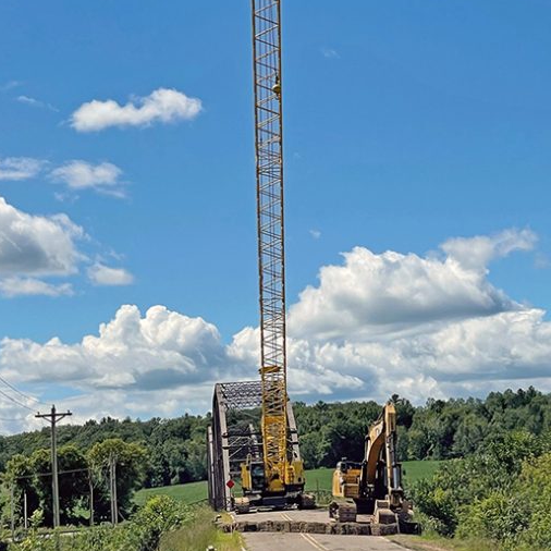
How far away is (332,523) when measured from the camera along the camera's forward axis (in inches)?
1645

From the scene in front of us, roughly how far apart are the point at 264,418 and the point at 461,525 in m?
33.4

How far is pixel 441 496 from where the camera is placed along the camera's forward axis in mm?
42399

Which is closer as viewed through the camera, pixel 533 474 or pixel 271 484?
pixel 533 474

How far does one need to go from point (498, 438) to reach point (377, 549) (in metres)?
22.1

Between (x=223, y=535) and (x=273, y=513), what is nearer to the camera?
(x=223, y=535)

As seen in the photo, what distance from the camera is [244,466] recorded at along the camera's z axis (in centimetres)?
6455

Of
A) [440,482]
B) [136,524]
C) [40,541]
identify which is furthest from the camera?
[136,524]

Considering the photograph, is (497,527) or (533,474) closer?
(497,527)

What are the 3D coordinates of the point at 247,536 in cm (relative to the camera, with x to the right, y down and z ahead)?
(-118, 1118, 4164)

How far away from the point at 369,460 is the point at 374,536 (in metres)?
5.96

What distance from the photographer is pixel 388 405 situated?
135 ft

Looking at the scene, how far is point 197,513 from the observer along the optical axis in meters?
59.6

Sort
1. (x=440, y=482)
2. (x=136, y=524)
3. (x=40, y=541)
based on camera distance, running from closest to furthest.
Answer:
1. (x=40, y=541)
2. (x=440, y=482)
3. (x=136, y=524)

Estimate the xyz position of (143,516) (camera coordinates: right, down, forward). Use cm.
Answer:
(-706, 1288, 5197)

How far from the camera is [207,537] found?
38207 mm

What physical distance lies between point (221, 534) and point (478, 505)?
41.4ft

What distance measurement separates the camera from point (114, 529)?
58971 mm

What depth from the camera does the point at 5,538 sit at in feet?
222

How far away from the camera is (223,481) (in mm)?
72381

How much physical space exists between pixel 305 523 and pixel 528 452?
11.1 meters

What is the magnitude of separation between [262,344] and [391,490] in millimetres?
32700

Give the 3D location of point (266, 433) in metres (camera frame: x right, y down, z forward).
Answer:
(-0.66, 11.44, 69.85)
